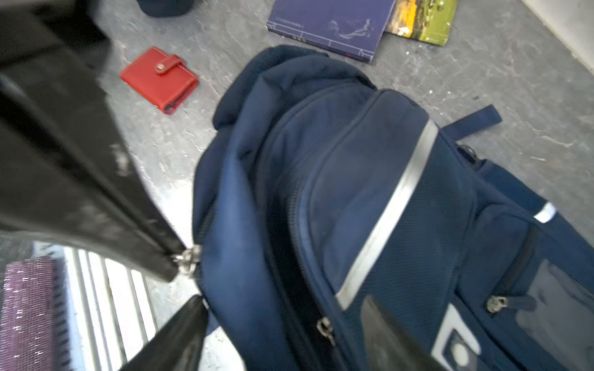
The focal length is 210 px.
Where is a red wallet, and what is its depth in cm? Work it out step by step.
Position in the image: (158, 79)
Edge pixels: (138, 57), (185, 99)
Apparent size = √((185 − 138)² + (99 − 57)²) = 63 px
Real size ≈ 10.4 cm
Depth = focal length × real size / apparent size = 210 × 10.4 / 63 = 34.7 cm
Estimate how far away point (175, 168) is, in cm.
30.9
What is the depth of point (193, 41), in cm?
36.2
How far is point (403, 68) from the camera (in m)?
0.329
